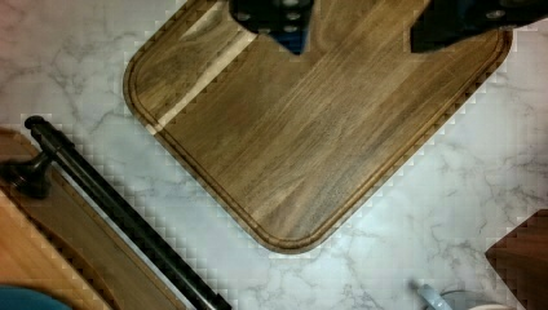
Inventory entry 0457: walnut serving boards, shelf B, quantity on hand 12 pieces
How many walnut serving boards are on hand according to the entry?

12 pieces

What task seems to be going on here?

It isn't clear, but the gripper is held over a wooden board on a marble-patterned surface.

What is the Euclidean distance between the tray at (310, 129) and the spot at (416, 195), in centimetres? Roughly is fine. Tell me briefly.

Roughly 14 cm.

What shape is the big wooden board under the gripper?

It is a rectangle with rounded corners.

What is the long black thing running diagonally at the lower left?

A black rod or bar

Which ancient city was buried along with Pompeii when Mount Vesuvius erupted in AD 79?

Herculaneum was buried in the same eruption.

